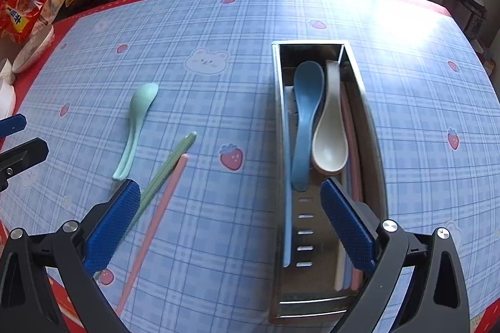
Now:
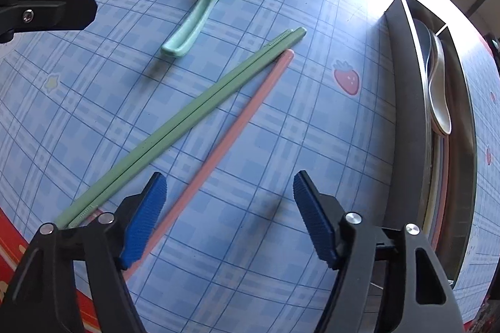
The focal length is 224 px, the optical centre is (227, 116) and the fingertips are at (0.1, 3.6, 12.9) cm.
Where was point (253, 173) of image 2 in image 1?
[173, 238]
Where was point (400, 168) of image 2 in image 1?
[280, 216]
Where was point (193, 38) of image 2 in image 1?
[128, 165]
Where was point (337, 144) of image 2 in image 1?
[225, 209]
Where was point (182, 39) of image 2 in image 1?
[122, 168]
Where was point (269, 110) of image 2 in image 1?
[176, 199]
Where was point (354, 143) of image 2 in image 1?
[239, 205]
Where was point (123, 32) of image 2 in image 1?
[95, 165]
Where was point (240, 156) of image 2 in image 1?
[164, 229]
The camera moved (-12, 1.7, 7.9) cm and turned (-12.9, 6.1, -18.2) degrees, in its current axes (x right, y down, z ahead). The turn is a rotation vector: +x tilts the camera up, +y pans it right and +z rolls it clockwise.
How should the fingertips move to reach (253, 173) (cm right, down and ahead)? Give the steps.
Match in image 1: (173, 238)
Lens distortion: too large to triangulate
Depth by eye ≈ 13.0 cm
Right of the camera ≈ 1.5 cm
Down from the camera ≈ 3.5 cm
Offset = (right, down, depth) - fingertips = (1.5, 3.5, 13.0) - (0.1, 3.6, 12.9) = (1.4, -0.1, 0.1) cm
If I closed now, would that point be between the fingertips? yes
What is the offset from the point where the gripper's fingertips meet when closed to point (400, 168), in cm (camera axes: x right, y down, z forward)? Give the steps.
Match in image 1: (280, 216)
Lens distortion: too large to triangulate
Depth by eye ≈ 12.3 cm
Right of the camera ≈ 12.5 cm
Down from the camera ≈ 3.8 cm
Offset = (right, down, depth) - fingertips = (12.5, 3.8, 12.3) - (0.1, 3.6, 12.9) = (12.4, 0.2, -0.6) cm
If I closed now, would that point be between the fingertips? no
